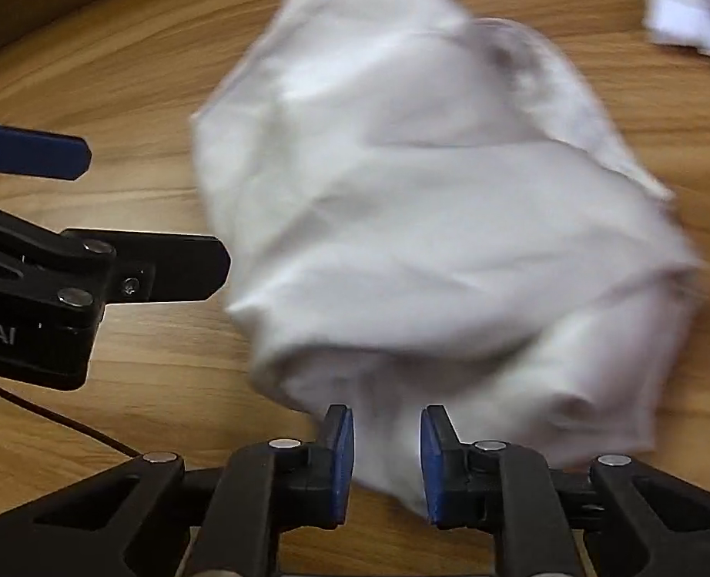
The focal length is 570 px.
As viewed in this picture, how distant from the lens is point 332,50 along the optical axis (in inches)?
11.97

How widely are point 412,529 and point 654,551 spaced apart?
190mm

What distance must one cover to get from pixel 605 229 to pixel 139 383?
0.27m

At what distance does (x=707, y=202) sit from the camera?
9.42 inches

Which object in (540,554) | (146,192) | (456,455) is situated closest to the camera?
(540,554)

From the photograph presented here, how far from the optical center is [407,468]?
0.20 meters

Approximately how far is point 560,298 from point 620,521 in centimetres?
13.3

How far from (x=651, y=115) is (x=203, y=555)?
0.29m

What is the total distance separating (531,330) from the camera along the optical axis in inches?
7.72

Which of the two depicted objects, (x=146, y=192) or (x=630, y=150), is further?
(x=146, y=192)

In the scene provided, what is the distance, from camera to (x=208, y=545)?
2.60 inches

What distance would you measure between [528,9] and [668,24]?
0.307 ft

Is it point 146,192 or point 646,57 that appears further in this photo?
point 146,192

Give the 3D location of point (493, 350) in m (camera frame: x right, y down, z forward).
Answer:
(0.049, 0.022, 0.199)

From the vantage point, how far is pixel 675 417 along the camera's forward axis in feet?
0.71

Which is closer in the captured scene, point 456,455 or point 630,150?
point 456,455

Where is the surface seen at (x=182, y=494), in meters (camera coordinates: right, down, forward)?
(-0.028, 0.033, 0.086)

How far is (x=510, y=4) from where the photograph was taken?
1.079ft

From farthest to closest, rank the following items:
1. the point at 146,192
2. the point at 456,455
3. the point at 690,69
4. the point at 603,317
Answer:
the point at 146,192 > the point at 690,69 > the point at 603,317 > the point at 456,455

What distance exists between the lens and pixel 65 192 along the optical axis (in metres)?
0.45

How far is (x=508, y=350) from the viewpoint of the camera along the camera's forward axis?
0.653 feet

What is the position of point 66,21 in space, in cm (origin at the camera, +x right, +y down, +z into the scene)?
(-36.1, -33.0, 59.5)

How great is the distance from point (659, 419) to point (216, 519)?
0.21m
